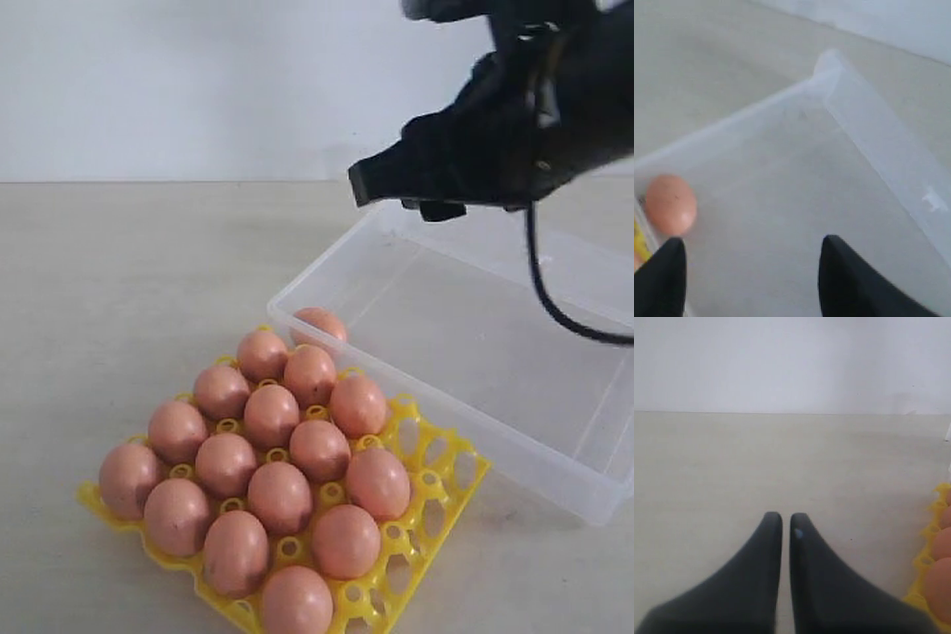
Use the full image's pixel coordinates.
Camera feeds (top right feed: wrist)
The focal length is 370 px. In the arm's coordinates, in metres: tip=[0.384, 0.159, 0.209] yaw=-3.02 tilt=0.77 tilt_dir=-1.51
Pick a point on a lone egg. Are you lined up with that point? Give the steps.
Lone egg: at (671, 203)
Where the gripper would land, going straight down: (731, 302)
Error right in the image: about -0.054 m
Error up in the image: about 0.074 m
Image right, in the arm's axes = (cos(yaw), sin(yaw)) = (cos(-3.02), sin(-3.02)) = (-0.993, -0.121)
Image up, in the arm's axes = (-sin(yaw), cos(yaw)) = (0.121, -0.993)
Move = error right * image right + error up * image up = -0.054 * (-0.993, -0.121) + 0.074 * (0.121, -0.993) = (0.063, -0.067) m
Goal = tip + move = (0.384, 0.159) + (0.063, -0.067) = (0.447, 0.092) m
Distance to move = sqrt(0.063^2 + (-0.067)^2) = 0.092 m
Lined up (within 0.02 m)? 0.092 >= 0.02, so no
